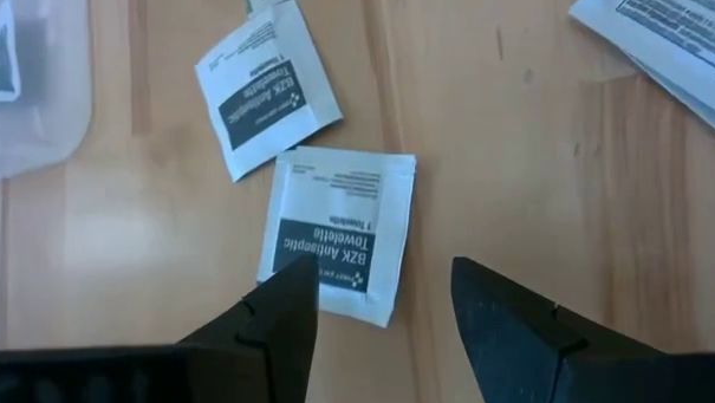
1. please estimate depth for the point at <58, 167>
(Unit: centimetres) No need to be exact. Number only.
19
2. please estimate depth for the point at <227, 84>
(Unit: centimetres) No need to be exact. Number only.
16
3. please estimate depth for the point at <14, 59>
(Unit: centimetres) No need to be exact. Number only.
19
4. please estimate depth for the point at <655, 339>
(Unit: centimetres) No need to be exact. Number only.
10
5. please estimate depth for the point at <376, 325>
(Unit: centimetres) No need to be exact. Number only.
13
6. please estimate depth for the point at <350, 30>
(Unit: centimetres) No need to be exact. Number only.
14
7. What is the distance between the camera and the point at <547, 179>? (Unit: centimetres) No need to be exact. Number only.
12
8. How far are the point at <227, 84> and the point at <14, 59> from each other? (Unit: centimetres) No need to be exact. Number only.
13
